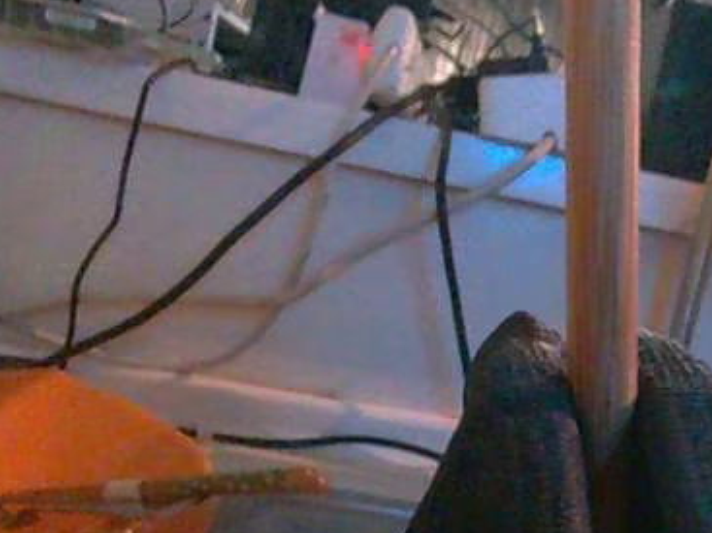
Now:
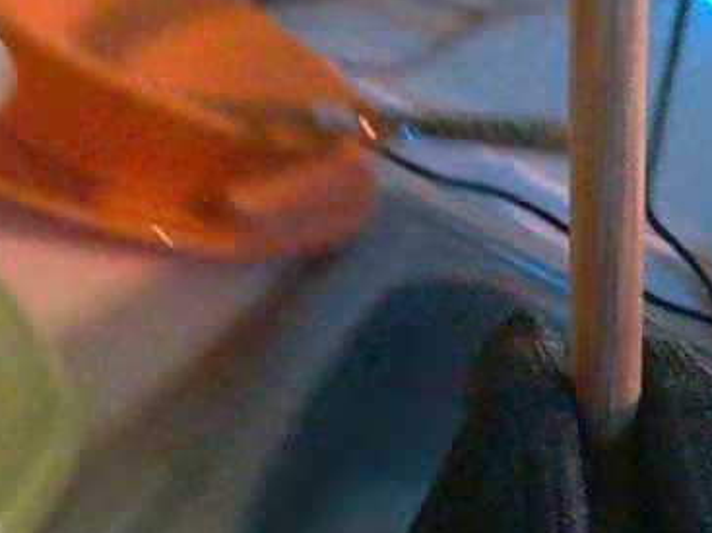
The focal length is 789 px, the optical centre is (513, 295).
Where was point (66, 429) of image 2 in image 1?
out of view
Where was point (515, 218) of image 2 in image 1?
[374, 457]
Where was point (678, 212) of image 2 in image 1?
hidden
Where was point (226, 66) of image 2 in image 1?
[39, 439]
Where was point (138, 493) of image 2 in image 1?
out of view
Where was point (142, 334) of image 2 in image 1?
out of view
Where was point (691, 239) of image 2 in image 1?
hidden
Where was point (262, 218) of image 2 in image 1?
out of view
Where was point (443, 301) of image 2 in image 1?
out of view
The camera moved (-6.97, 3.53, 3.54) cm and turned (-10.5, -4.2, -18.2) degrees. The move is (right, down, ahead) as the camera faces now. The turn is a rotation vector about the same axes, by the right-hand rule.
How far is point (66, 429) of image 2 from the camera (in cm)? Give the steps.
In image 1: out of view, so can't triangulate
Estimated depth: about 17.7 cm
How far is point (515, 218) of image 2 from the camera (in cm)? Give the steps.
In image 1: (374, 457)
Lens distortion: small
Corrected for the turn = (374, 457) rotated by (10.5, 4.2, 18.2) degrees = (414, 271)
Disparity in x = 414 - 515 = -101 px
Pixels from centre = 414 - 513 = -99 px
Depth = (focal length * move right - pixels from centre * move ahead) / disparity = (789 * (-6.97) - (-99) * 3.54) / (-101) = (-5499.33 - (-350.46)) / (-101) = -5148.87 / (-101) = 51.0 cm
